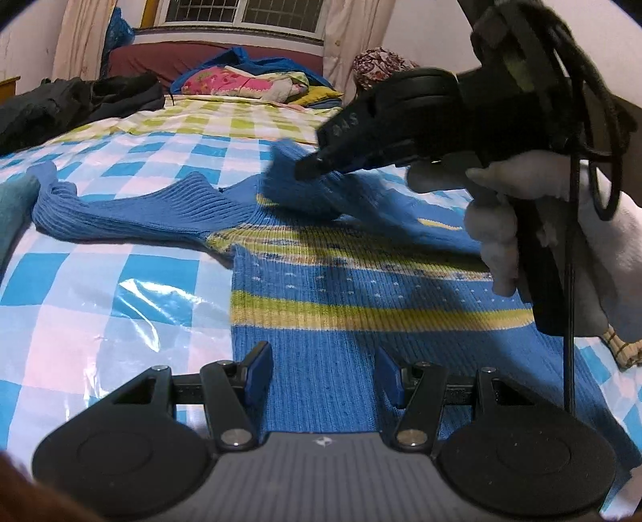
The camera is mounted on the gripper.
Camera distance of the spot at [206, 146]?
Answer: 0.444 m
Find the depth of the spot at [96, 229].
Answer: 0.188 m
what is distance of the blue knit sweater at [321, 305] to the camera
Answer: 0.204 m
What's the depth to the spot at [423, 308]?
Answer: 0.230 m
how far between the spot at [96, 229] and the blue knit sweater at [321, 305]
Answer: 0.190 m
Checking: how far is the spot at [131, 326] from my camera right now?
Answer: 0.152 m
